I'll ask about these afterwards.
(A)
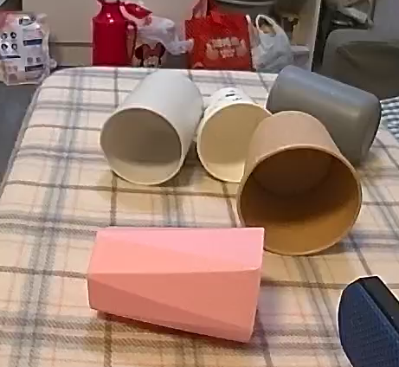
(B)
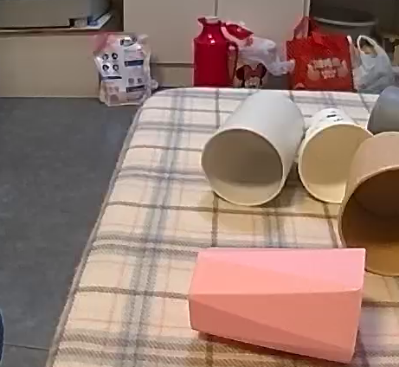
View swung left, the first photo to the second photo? yes
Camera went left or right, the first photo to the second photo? left
